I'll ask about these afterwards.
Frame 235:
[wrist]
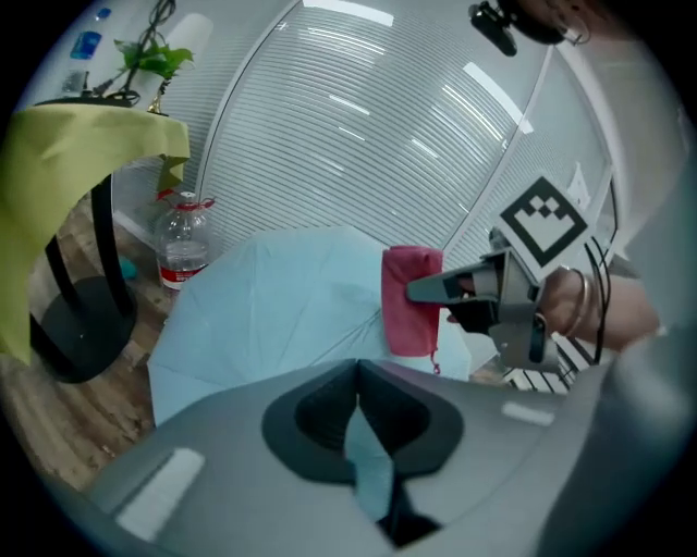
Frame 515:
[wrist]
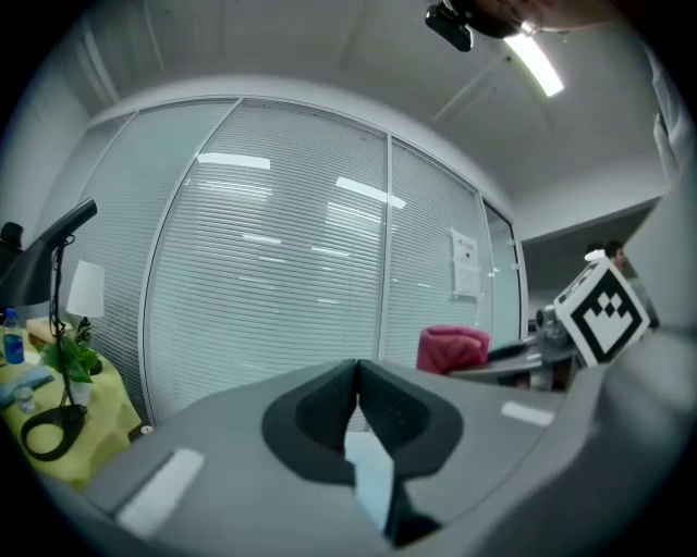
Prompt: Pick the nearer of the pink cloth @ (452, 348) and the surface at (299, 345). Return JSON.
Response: {"answer": "pink cloth @ (452, 348)"}

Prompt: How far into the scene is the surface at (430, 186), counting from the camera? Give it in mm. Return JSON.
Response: {"answer_mm": 1147}

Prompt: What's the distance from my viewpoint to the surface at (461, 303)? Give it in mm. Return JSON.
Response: {"answer_mm": 1077}

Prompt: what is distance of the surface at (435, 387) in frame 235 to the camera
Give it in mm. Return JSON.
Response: {"answer_mm": 61}

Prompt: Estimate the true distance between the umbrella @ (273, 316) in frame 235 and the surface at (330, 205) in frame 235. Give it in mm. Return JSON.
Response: {"answer_mm": 487}

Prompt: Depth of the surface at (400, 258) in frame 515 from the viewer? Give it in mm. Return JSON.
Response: {"answer_mm": 933}

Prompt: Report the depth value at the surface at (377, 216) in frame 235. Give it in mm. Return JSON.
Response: {"answer_mm": 624}

